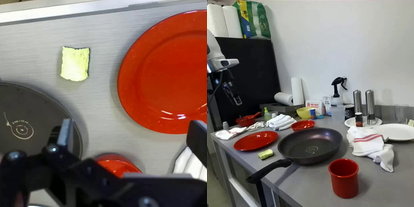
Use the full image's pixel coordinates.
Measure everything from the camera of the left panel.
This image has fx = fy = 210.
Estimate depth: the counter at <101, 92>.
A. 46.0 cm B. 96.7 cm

A.

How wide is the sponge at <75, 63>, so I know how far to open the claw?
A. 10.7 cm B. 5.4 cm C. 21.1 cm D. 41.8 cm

B.

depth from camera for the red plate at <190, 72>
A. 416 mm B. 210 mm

A.

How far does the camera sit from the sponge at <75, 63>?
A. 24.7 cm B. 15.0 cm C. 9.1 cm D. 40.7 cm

D.

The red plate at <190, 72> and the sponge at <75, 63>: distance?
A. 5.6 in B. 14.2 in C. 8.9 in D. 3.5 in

C.

